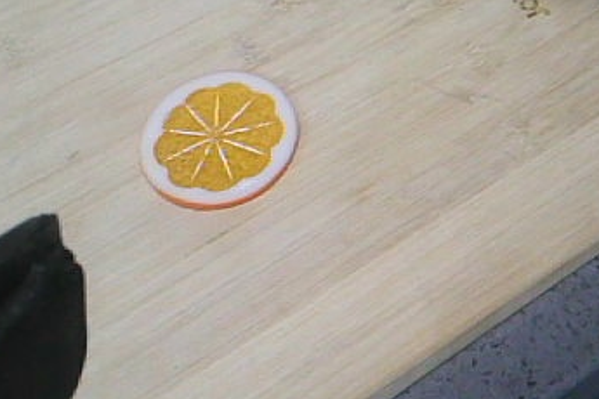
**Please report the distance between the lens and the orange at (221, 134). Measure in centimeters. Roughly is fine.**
Its depth is about 31 cm.

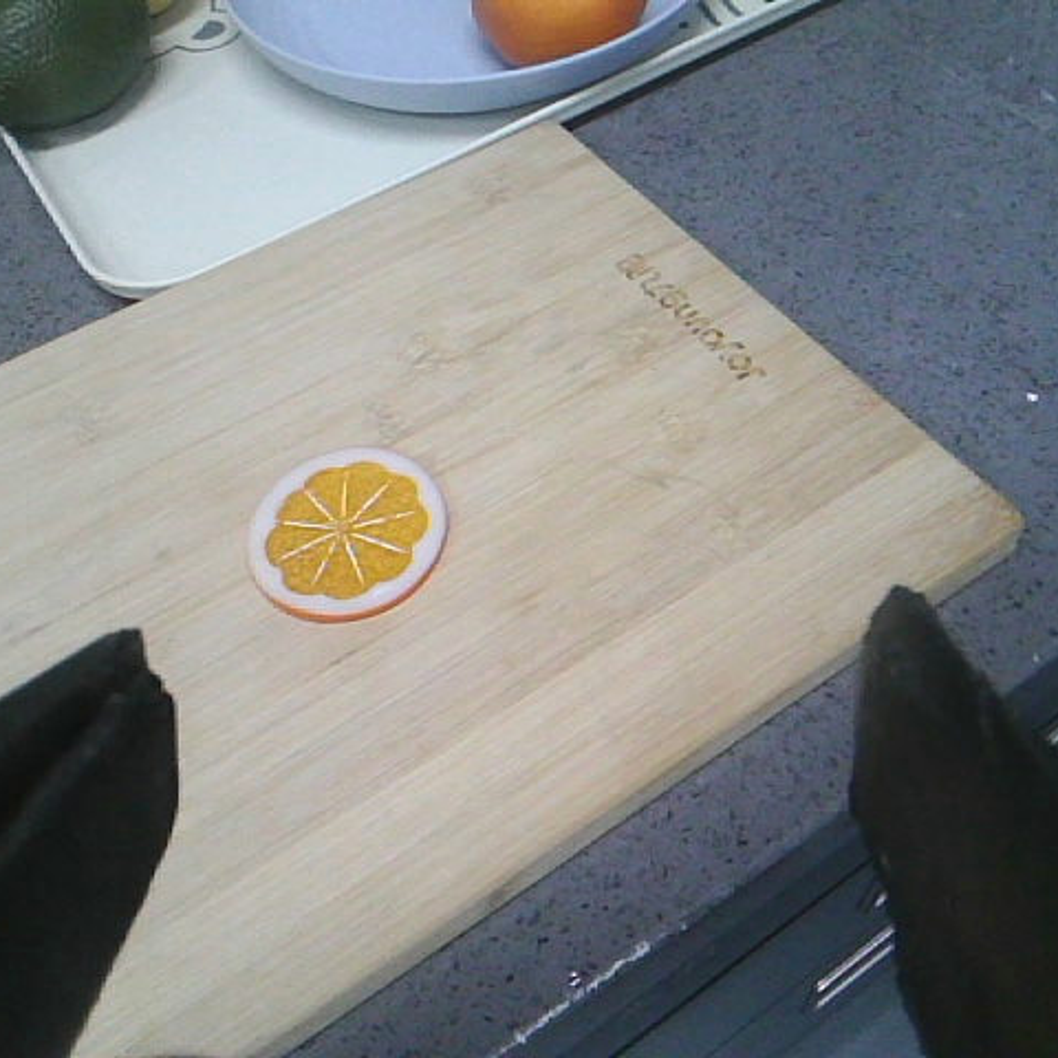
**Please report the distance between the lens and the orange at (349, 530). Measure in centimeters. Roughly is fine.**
Its depth is about 31 cm.

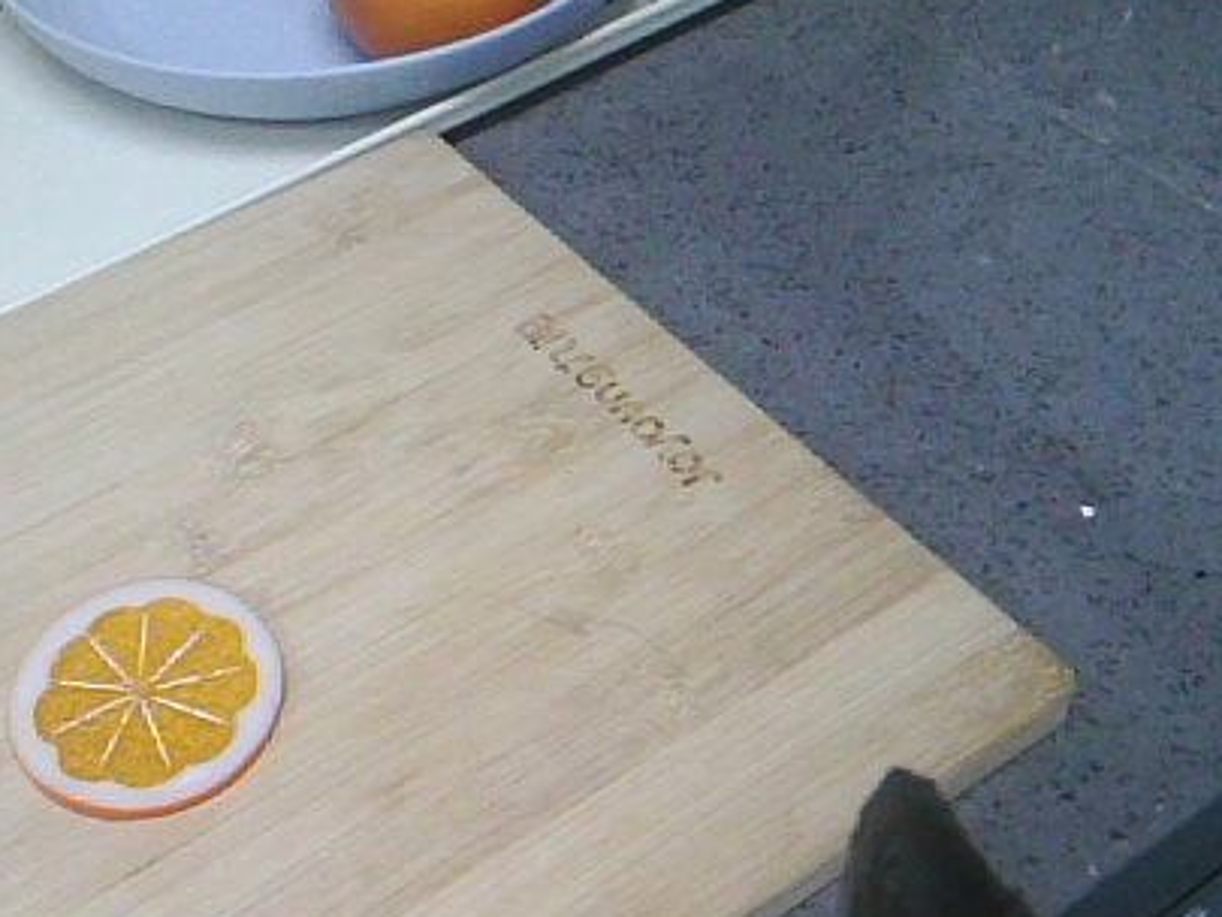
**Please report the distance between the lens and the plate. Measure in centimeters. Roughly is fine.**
Its depth is about 48 cm.

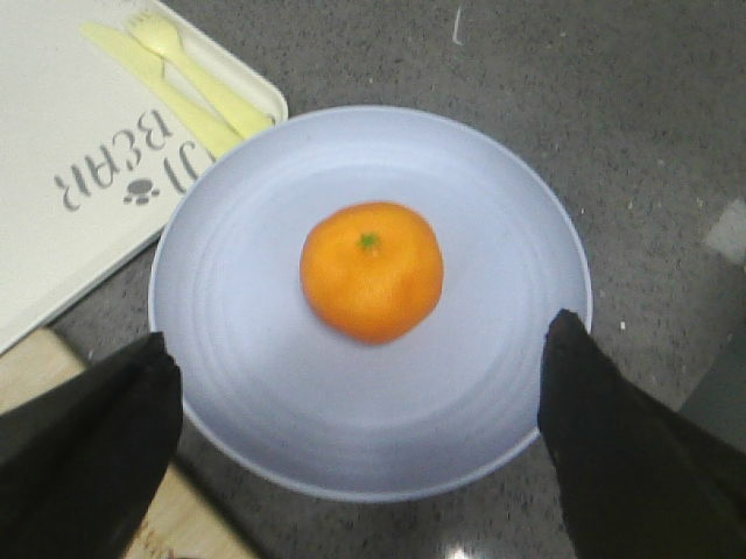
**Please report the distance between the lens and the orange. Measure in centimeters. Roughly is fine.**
Its depth is about 26 cm.

